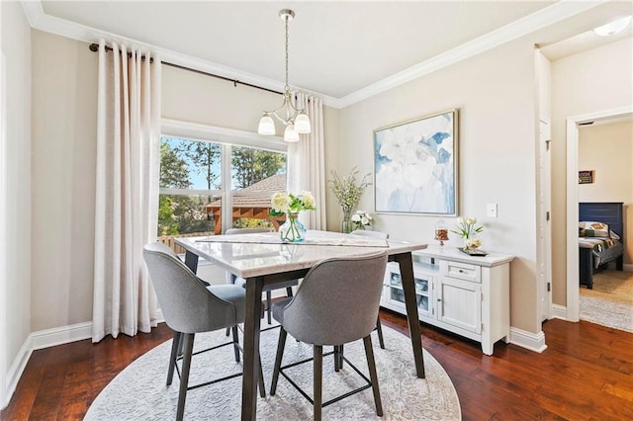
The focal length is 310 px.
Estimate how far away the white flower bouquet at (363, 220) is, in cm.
394.5
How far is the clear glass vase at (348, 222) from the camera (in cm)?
411.3
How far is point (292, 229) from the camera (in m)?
2.254
